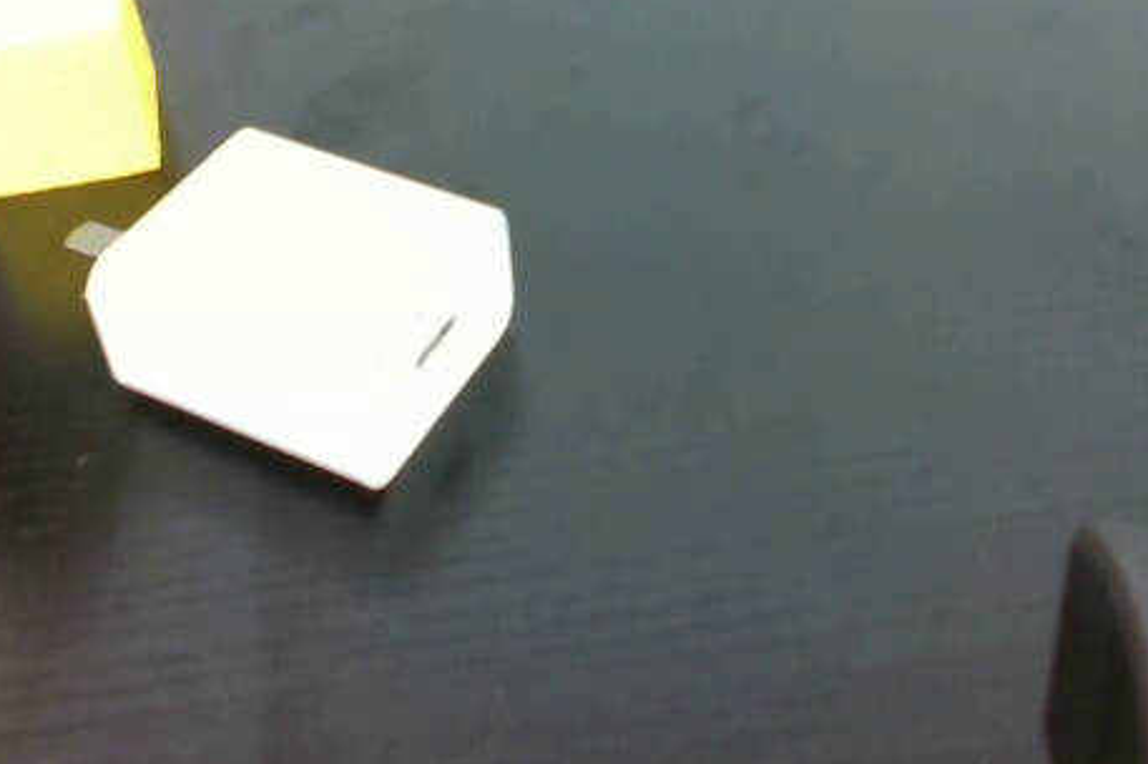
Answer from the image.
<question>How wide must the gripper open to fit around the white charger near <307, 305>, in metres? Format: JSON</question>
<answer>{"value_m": 0.056}</answer>
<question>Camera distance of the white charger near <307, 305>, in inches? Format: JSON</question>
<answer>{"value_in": 8.7}</answer>
